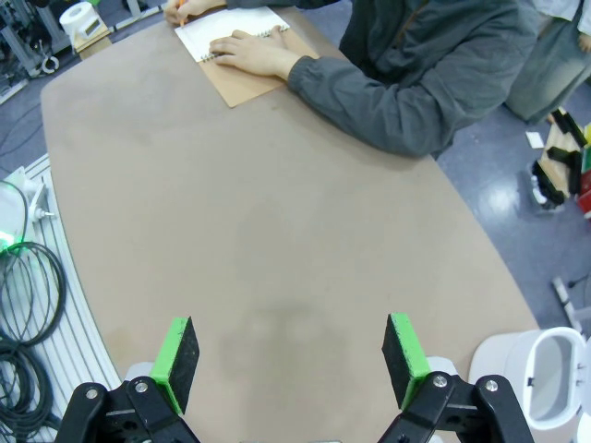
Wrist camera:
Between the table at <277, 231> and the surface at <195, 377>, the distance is two hundred thirty-four millimetres.
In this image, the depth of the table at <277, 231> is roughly four hundred seventy-six millimetres.
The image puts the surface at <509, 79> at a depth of four hundred fifteen millimetres.
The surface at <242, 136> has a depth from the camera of five hundred twenty-one millimetres.
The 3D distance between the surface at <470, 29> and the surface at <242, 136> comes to four hundred nine millimetres.
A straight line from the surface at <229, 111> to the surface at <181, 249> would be two hundred forty-seven millimetres long.
